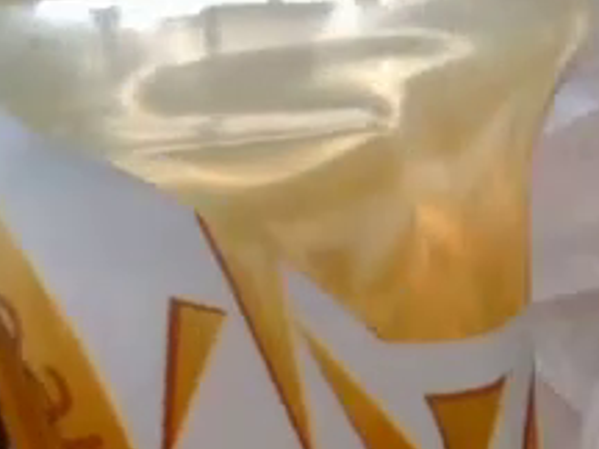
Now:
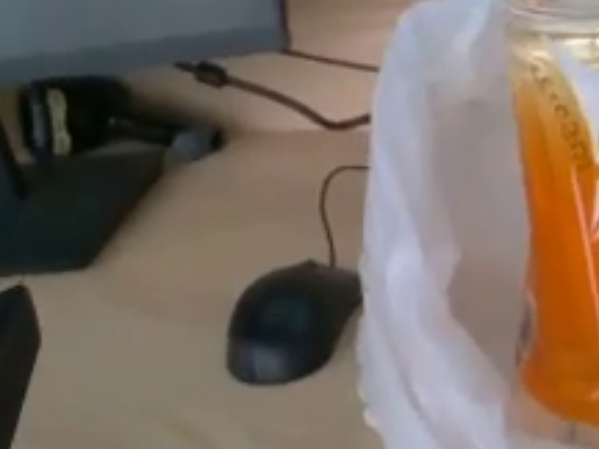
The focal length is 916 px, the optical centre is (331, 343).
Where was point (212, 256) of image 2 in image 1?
out of view
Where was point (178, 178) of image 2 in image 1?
out of view
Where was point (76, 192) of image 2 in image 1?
out of view
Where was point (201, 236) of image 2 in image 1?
out of view
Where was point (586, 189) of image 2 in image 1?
out of view
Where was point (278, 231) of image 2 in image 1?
out of view
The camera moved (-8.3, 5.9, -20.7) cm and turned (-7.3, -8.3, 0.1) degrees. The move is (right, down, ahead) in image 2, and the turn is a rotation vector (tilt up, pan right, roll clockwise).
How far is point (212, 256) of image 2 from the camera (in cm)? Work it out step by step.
In image 1: out of view, so can't triangulate
Depth ≈ 55.8 cm
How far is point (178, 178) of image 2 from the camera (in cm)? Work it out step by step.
In image 1: out of view, so can't triangulate
Depth ≈ 67.9 cm
